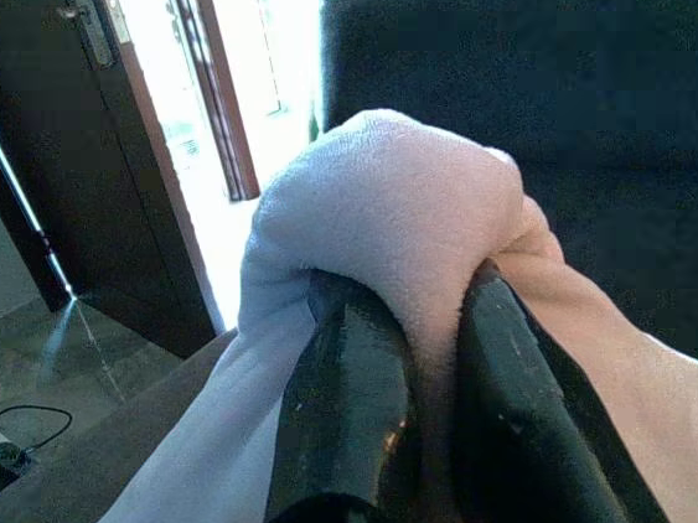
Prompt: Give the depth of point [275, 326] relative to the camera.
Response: In camera coordinates, point [275, 326] has a depth of 10.6 centimetres.

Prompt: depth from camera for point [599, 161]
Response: The distance between the lens and point [599, 161] is 42.2 centimetres.

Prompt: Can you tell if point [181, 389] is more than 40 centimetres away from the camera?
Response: yes

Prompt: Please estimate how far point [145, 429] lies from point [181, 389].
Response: A straight line from point [145, 429] to point [181, 389] would be 6.3 centimetres long.

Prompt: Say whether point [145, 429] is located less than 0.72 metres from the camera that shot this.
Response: yes

